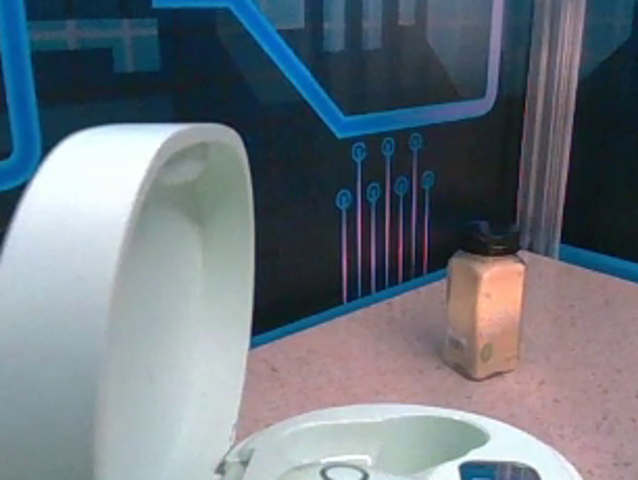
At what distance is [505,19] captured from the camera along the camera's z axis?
0.803m

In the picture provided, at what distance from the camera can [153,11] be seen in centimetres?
55.4

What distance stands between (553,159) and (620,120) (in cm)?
8.1

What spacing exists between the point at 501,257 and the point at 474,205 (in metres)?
0.300

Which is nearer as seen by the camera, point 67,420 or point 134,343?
point 67,420

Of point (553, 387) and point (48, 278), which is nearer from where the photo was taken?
point (48, 278)

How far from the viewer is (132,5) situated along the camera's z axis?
1.782 ft

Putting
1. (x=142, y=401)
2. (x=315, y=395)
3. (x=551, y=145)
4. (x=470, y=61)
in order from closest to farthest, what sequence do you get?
(x=142, y=401) → (x=315, y=395) → (x=470, y=61) → (x=551, y=145)

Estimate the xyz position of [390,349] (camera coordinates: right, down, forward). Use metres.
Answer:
(0.056, 0.084, 0.620)

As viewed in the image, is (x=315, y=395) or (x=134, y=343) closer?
(x=134, y=343)

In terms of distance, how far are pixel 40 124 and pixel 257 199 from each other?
18.1 cm

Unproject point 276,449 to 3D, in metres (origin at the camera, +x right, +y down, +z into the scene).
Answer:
(-0.005, 0.023, 0.088)

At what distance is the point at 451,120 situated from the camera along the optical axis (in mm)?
783

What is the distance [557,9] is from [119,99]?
479mm

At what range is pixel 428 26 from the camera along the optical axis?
0.734 m

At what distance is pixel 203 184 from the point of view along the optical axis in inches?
3.51

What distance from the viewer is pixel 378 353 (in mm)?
612

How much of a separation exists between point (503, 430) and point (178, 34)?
20.34 inches

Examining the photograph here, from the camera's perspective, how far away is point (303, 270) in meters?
0.697

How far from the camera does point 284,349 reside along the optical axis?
622mm

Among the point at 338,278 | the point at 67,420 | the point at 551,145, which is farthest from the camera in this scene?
the point at 551,145

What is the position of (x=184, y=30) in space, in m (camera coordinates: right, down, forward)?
(-0.091, -0.142, 0.572)

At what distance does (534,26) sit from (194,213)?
80.7cm
